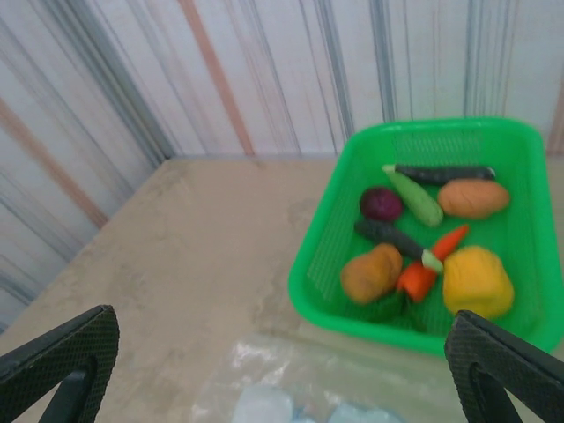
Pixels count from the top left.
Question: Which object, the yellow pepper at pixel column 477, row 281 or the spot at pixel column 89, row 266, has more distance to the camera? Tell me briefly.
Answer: That's the spot at pixel column 89, row 266.

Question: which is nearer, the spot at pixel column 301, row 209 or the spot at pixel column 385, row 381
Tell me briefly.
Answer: the spot at pixel column 385, row 381

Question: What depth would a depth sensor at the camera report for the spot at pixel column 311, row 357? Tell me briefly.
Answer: 0.433 m.

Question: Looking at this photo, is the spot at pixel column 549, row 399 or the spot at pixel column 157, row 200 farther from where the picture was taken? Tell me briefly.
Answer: The spot at pixel column 157, row 200 sits farther back.

